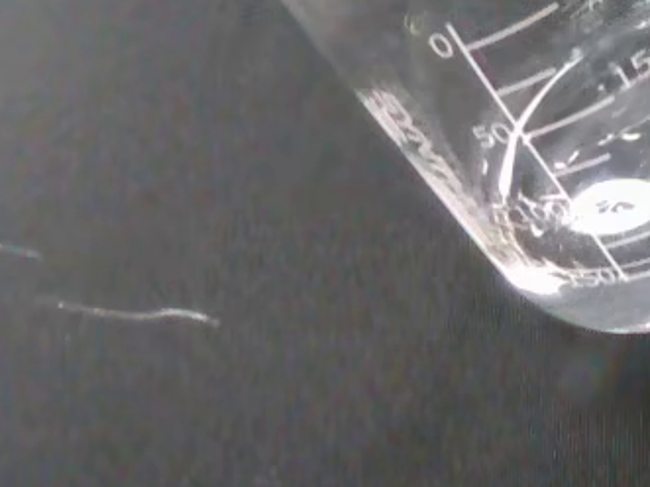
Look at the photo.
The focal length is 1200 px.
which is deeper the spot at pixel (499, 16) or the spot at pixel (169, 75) The spot at pixel (169, 75)
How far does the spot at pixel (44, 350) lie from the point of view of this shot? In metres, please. About 0.301m
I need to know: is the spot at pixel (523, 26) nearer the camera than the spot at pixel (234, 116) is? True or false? True
